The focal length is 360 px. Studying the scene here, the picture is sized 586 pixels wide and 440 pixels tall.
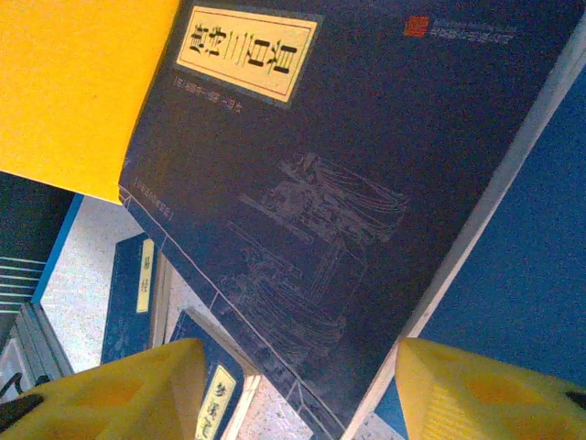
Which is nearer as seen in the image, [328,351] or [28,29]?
[328,351]

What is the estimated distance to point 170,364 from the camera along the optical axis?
7.5cm

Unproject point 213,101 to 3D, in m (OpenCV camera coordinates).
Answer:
(-0.035, -0.054, 0.157)

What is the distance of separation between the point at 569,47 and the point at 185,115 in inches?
5.74

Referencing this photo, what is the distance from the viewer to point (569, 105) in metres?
0.10

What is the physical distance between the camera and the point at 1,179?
0.62 m

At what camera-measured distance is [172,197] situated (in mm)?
166

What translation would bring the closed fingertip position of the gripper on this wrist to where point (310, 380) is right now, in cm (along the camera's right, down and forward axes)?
(0.3, 1.0, 0.7)

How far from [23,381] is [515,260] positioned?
2.542 ft

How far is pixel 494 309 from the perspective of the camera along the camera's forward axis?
0.335 ft

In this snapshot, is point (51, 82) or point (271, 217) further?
point (51, 82)

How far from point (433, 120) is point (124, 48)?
0.569 ft

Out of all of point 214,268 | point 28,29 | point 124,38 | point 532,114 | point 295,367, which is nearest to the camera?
point 532,114

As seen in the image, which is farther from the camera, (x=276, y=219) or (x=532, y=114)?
(x=276, y=219)

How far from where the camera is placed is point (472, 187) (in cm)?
8.3

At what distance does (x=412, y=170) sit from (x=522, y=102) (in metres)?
0.03

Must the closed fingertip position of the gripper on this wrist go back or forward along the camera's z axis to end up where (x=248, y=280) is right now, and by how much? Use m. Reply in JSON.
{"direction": "forward", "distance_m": 0.031}

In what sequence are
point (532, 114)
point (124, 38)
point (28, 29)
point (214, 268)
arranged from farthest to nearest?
1. point (124, 38)
2. point (28, 29)
3. point (214, 268)
4. point (532, 114)

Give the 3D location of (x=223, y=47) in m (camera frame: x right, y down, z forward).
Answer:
(-0.031, -0.078, 0.158)

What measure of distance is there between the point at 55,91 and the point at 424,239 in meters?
0.19

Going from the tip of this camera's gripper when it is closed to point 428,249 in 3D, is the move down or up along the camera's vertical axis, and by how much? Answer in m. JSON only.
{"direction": "up", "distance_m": 0.028}

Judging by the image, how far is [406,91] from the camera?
3.82 inches

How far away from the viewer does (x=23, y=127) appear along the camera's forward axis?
6.83 inches

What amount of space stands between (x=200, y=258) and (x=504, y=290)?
0.354 feet

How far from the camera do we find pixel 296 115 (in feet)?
0.41

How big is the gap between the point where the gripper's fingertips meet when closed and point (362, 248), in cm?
3.3

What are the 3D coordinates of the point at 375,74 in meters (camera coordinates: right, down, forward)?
(0.024, -0.043, 0.104)
